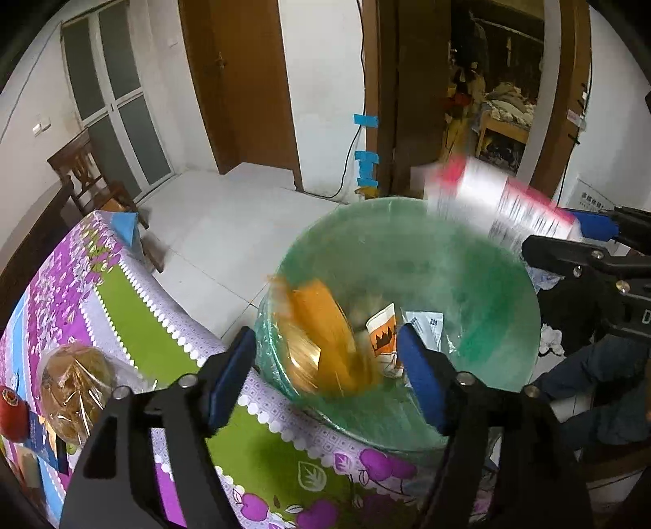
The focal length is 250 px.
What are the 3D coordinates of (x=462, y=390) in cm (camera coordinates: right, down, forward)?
(4.4, 4.0, 6.6)

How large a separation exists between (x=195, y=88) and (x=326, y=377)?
80.96 inches

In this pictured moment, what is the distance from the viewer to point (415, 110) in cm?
122.0

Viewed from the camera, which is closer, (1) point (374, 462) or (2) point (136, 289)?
(1) point (374, 462)

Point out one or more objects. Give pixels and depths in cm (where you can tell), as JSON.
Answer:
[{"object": "wrapped round snack", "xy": [75, 387]}, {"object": "white sachet", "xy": [425, 326], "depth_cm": 32.7}, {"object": "amber packet", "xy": [322, 338], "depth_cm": 16.9}, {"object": "small printed wrapper", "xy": [385, 340], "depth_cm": 30.5}]

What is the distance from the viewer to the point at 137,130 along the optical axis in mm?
1475

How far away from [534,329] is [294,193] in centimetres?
158.7

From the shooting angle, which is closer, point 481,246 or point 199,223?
point 481,246

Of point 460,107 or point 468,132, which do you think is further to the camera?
point 460,107

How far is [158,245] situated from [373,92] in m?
1.53

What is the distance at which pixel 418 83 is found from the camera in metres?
1.10

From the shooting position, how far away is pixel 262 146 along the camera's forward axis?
1.74m

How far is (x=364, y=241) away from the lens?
0.28 m

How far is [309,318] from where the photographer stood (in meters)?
0.18

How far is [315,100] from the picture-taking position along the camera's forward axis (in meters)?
1.04

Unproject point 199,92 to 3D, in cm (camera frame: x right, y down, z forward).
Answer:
(-94.5, -129.8, 131.2)

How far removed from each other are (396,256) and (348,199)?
1.19 m

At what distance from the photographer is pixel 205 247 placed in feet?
4.34
